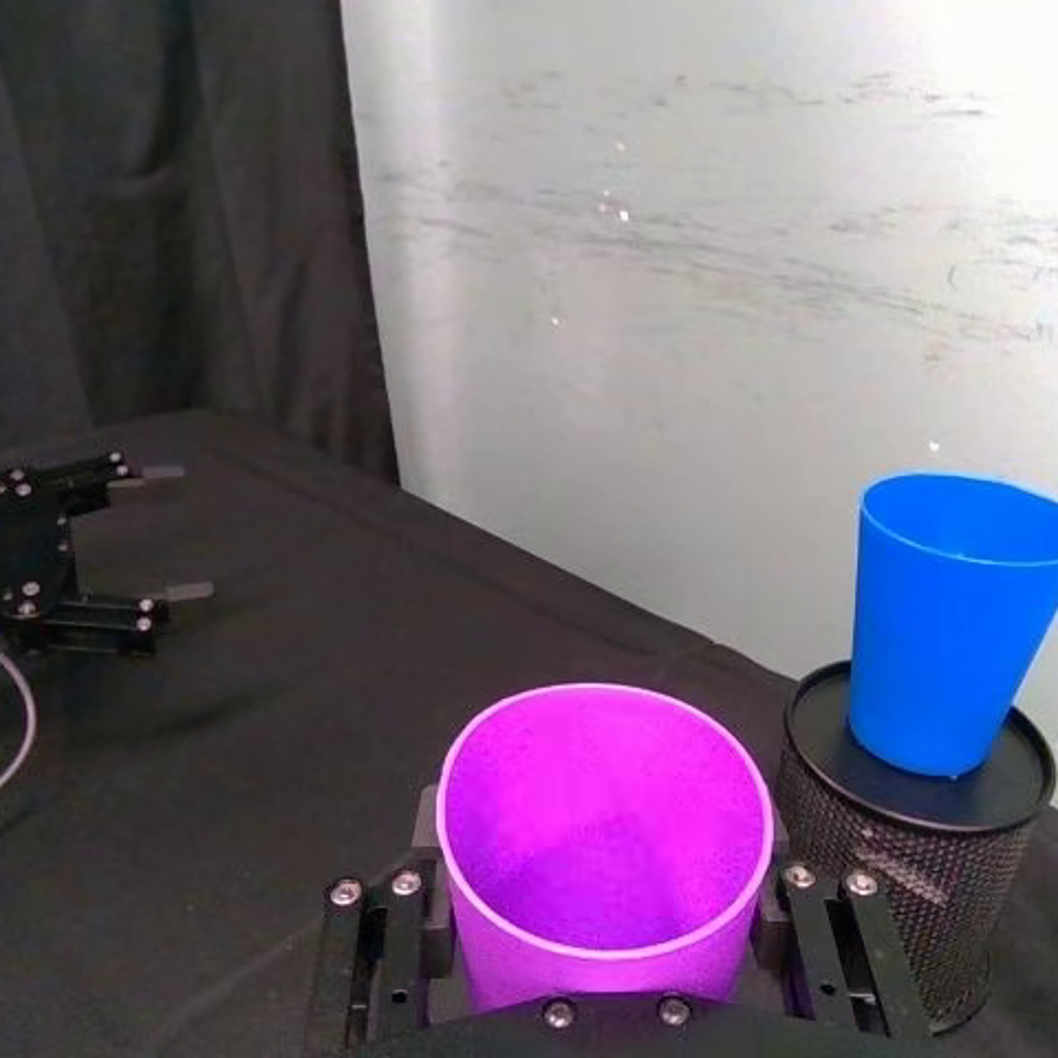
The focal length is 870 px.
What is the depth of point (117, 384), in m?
0.826
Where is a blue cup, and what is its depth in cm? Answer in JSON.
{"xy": [966, 560], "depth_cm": 23.3}
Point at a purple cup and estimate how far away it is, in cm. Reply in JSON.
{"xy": [605, 816], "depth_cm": 16.4}
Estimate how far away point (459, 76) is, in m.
0.898
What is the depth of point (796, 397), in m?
0.747
